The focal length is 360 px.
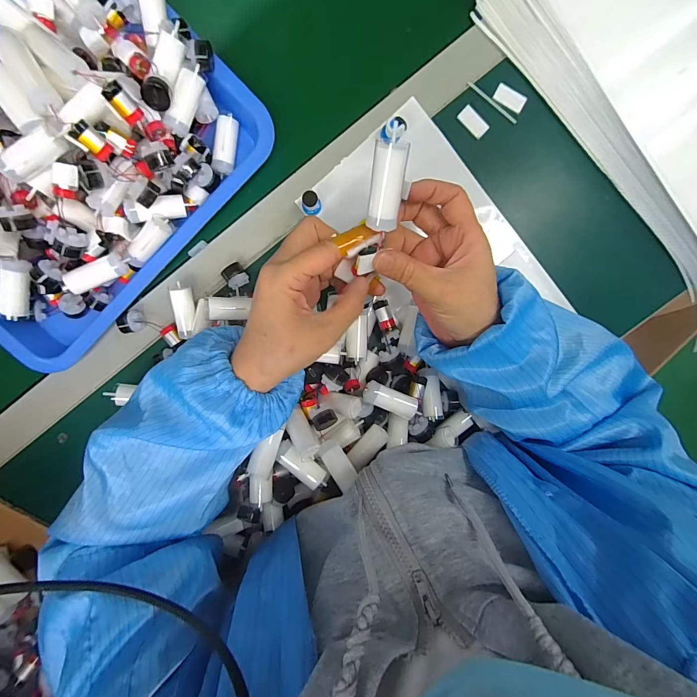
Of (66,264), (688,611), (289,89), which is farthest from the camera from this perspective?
(289,89)

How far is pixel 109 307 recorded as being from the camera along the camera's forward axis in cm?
34.8

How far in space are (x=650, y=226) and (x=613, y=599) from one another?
1.140 feet

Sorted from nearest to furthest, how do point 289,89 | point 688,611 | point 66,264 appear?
1. point 688,611
2. point 66,264
3. point 289,89

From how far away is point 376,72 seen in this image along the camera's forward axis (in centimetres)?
35.6

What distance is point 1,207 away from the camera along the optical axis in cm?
28.0

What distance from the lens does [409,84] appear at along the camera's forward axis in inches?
13.84

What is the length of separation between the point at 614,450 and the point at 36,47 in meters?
0.545

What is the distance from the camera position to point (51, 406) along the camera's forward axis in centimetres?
37.9

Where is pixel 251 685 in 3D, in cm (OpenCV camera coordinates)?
(-5.3, 18.6, 20.0)

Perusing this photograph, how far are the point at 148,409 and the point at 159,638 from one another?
14.6 centimetres

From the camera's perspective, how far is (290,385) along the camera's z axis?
0.300 meters

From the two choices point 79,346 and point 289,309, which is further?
point 79,346

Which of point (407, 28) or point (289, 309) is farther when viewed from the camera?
point (407, 28)

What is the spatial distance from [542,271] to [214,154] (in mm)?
341

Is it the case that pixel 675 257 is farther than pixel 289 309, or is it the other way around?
pixel 675 257

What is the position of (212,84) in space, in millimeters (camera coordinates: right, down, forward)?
(-123, -238, 327)

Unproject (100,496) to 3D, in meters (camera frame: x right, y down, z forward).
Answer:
(-0.188, 0.112, 0.273)

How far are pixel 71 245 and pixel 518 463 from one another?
0.414m

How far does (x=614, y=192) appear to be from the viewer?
1.181 feet

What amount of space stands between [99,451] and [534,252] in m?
0.428

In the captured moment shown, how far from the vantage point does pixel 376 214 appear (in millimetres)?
236

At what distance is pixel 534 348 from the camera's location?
0.286 metres
